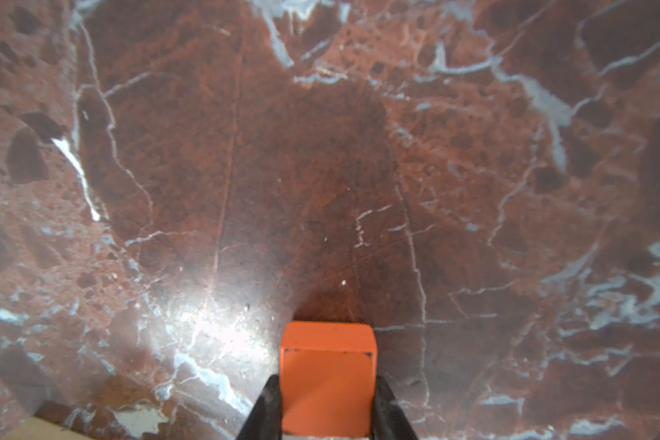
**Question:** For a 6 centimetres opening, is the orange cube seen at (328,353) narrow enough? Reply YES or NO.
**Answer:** YES

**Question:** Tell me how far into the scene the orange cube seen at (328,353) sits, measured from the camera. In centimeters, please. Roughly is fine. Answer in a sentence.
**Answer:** The camera is 8 centimetres from the orange cube seen at (328,353).

